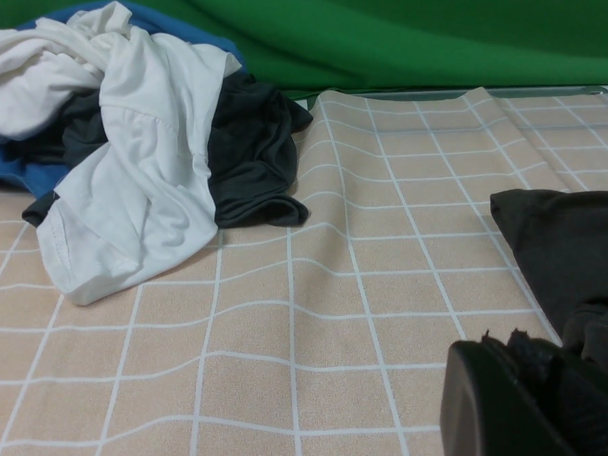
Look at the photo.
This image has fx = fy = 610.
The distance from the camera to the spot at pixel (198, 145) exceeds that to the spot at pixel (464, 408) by 0.353 m.
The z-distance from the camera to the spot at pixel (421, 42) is 0.642 m.
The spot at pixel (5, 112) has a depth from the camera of 0.481 m.
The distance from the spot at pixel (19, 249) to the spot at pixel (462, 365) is 0.373 m.
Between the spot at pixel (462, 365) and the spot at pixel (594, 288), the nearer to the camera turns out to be the spot at pixel (462, 365).
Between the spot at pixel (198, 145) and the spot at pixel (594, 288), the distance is 0.278 m.
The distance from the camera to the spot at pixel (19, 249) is 0.408 m.
